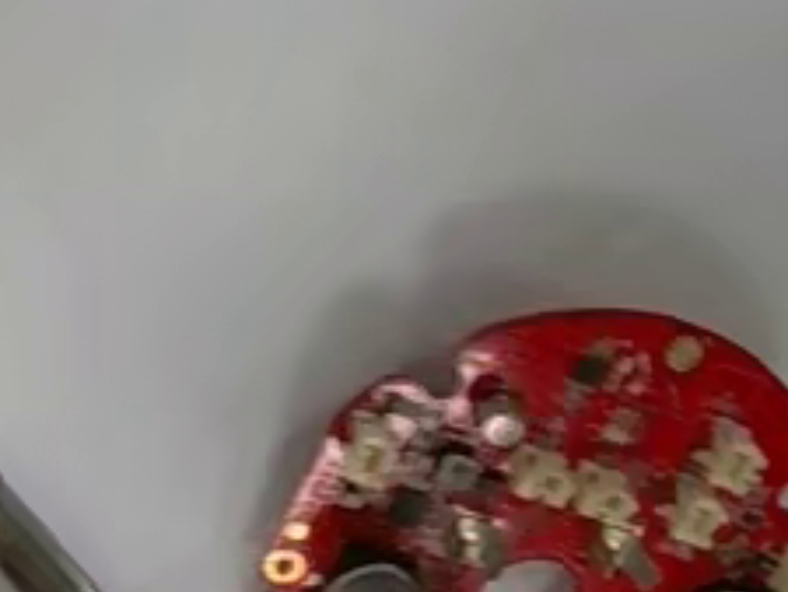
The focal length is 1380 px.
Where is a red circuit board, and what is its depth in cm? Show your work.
Location: (649, 467)
Edges: (267, 589), (783, 491)
Apparent size = √((783 − 267)² + (589 − 491)²) = 525 px
Real size ≈ 8.5 cm
Depth = focal length × real size / apparent size = 1380 × 8.5 / 525 = 22.3 cm
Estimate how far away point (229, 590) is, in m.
0.224
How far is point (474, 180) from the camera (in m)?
0.207
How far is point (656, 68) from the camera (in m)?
0.207
